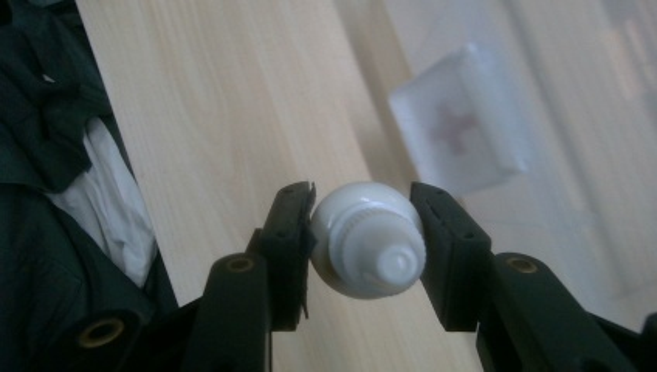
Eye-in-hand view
distance from camera to point (516, 22): 25.4 cm
point (490, 161) distance from lens: 16.2 cm
point (561, 107) z-depth: 25.3 cm
the small white bottle at (364, 239) → point (561, 107) length: 25.4 cm
Distance (point (194, 188), point (400, 17)): 19.8 cm
point (327, 216) observed depth: 8.6 cm
the small white bottle at (364, 239)-point (194, 188) closer to camera: The small white bottle at (364, 239)
point (400, 17) vs point (363, 200) closest: Point (363, 200)
